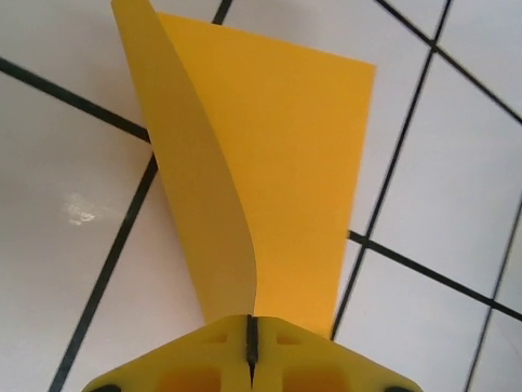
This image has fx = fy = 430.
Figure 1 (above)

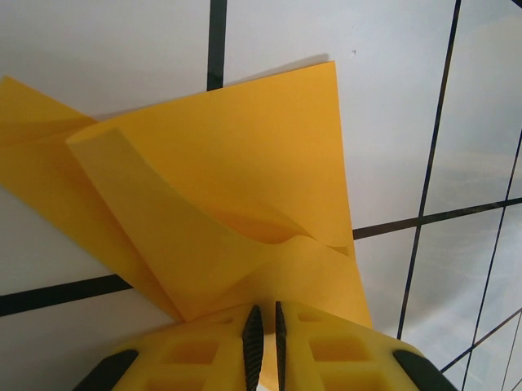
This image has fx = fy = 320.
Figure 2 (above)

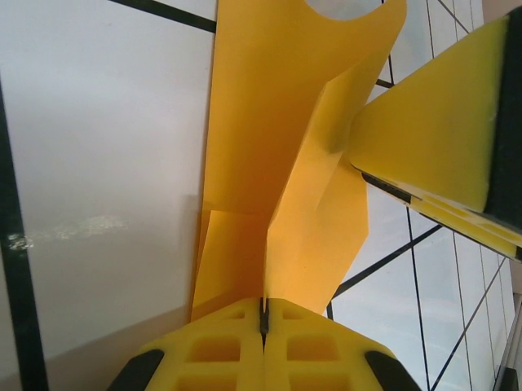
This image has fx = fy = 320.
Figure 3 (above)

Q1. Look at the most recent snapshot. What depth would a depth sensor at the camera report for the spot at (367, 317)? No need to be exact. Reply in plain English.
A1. Around 6in.

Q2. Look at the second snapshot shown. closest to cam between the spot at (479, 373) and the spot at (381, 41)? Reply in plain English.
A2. It's the spot at (381, 41).

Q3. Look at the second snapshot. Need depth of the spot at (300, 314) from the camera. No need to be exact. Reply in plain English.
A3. It's roughly 3in from the lens.

